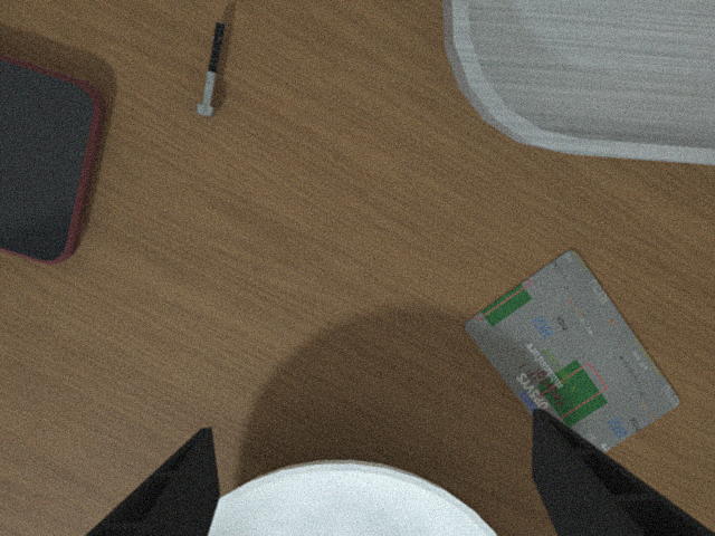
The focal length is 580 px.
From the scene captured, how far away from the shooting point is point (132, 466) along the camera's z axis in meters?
0.256

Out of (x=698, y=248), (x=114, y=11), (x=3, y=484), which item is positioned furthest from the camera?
(x=3, y=484)

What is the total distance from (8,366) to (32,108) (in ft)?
0.358

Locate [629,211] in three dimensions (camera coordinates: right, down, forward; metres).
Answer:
(0.107, -0.022, 0.228)

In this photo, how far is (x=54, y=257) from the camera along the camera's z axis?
0.736 feet

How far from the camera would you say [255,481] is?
21.3 cm

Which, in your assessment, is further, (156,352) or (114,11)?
(156,352)

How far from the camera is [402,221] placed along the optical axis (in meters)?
0.229

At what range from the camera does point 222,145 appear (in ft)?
0.728

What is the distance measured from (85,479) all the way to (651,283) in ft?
0.843

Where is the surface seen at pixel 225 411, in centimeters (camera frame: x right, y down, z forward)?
(-5.7, 6.2, 24.9)

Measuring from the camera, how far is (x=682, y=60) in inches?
8.31

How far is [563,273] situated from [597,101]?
67mm

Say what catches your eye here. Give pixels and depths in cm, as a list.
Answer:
- card (572,354): 24.2 cm
- bolt (211,74): 21.0 cm

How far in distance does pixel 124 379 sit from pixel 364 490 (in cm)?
11.4

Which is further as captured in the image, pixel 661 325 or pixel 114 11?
pixel 661 325

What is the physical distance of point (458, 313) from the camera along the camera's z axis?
9.38 inches

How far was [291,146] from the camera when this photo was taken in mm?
222
